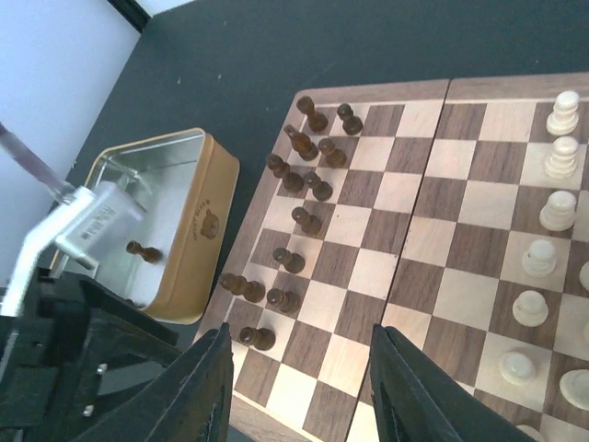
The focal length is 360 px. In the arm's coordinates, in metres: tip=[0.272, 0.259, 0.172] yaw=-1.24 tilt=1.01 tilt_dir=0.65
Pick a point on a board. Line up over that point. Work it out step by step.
Board: at (409, 241)
Where the gripper would land: (411, 381)
Error right in the picture ~ 0.012 m
Error up in the picture ~ 0.085 m
Picture right, in the arm's axes = (cos(yaw), sin(yaw)) = (cos(-1.24), sin(-1.24)) = (0.325, -0.946)
Picture up, in the arm's axes = (-sin(yaw), cos(yaw)) = (0.946, 0.325)
Move = error right * picture right + error up * picture up = 0.012 * (0.325, -0.946) + 0.085 * (0.946, 0.325) = (0.084, 0.016) m
New position = tip + move = (0.272, 0.259) + (0.084, 0.016) = (0.356, 0.275) m
Length of the move = sqrt(0.084**2 + 0.016**2) = 0.086 m
Lined up to begin with (within 0.02 m)? 0.086 >= 0.02, so no
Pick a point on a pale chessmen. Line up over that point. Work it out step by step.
Pale chessmen: at (563, 120)
Where the gripper would land: (411, 381)
Error right in the picture ~ 0.113 m
Error up in the picture ~ 0.137 m
Picture right, in the arm's axes = (cos(yaw), sin(yaw)) = (cos(-1.24), sin(-1.24)) = (0.325, -0.946)
Picture up, in the arm's axes = (-sin(yaw), cos(yaw)) = (0.946, 0.325)
Move = error right * picture right + error up * picture up = 0.113 * (0.325, -0.946) + 0.137 * (0.946, 0.325) = (0.166, -0.062) m
New position = tip + move = (0.272, 0.259) + (0.166, -0.062) = (0.438, 0.197) m
Length of the move = sqrt(0.166**2 + (-0.062)**2) = 0.177 m
Lined up to begin with (within 0.02 m)? 0.177 >= 0.02, so no
